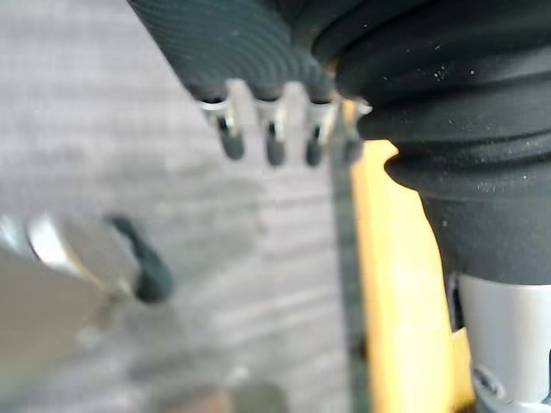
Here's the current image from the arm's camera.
<question>How far do you reckon pixel (187, 81) is from pixel (68, 84) in inches? Return JSON.</question>
<answer>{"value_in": 19.8}</answer>
<question>Pick the nearer of pixel (187, 81) and pixel (263, 276). Return JSON.</question>
<answer>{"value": "pixel (187, 81)"}</answer>
<question>Checking: how far is pixel (206, 153) from pixel (442, 110) in inches? Return JSON.</question>
<answer>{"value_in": 20.0}</answer>
<question>Give me the depth of pixel (206, 153). Measure in inches. Return JSON.</question>
<answer>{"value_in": 20.3}</answer>
